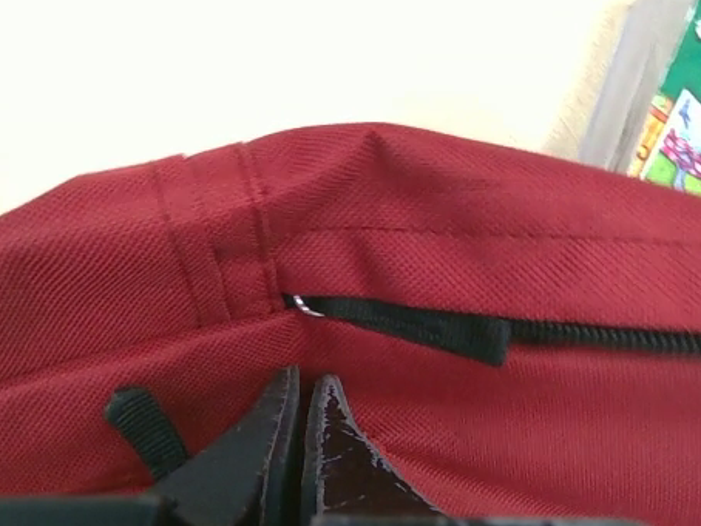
> How far into the scene is the spot at pixel [201, 417], counting from the camera?
(A) 91mm
(B) 137mm
(B)
> Estimate depth: the spot at pixel [403, 159].
(A) 67mm
(B) 94mm
(C) 187mm
(D) 132mm
(D)
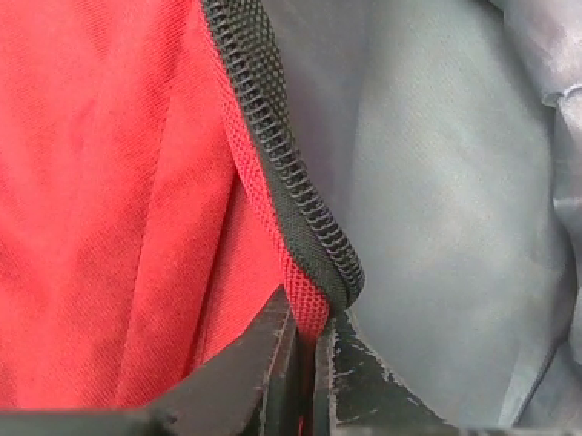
> How far into the scene is the spot at pixel [25, 366], counting from the camera?
(A) 110mm
(B) 55mm
(C) 218mm
(C)
> Estimate depth: the spot at pixel [163, 31].
(A) 215mm
(B) 526mm
(C) 336mm
(A)
